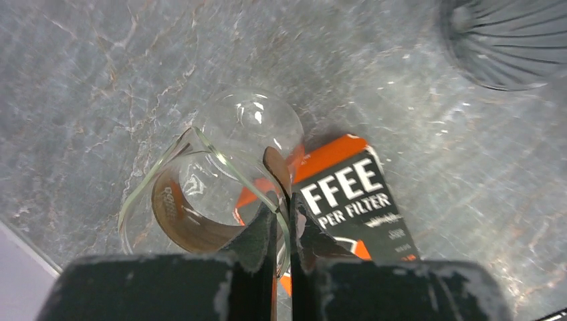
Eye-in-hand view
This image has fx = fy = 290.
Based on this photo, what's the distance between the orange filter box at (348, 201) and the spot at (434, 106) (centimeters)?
12.8
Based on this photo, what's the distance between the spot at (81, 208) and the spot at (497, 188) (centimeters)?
45.7
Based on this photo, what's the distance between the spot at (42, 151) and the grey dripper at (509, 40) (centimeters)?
47.2
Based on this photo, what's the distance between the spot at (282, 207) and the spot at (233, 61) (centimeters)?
19.6
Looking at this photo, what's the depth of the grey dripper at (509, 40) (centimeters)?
25.9
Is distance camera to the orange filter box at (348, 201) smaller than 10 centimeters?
No.
